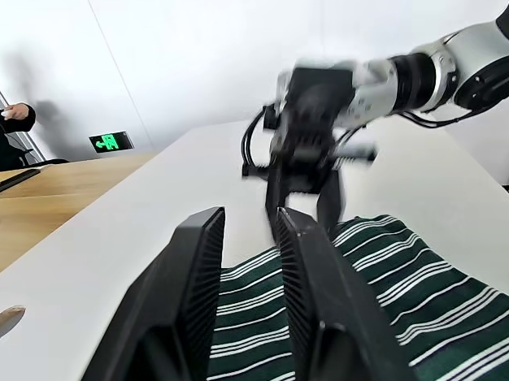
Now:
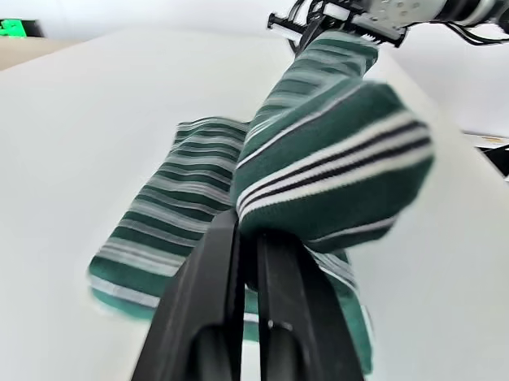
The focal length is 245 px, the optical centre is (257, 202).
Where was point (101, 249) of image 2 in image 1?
hidden
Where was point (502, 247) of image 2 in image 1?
out of view
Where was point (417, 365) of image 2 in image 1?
out of view
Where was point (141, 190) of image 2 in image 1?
hidden
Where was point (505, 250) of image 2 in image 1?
out of view
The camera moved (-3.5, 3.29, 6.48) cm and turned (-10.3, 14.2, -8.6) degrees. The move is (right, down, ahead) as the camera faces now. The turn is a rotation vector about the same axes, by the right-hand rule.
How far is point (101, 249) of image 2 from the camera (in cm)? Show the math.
Match in image 1: hidden, so can't triangulate
Estimated depth ≈ 15.4 cm
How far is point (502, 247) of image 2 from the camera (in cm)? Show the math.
Match in image 1: out of view, so can't triangulate
Estimated depth ≈ 19.2 cm
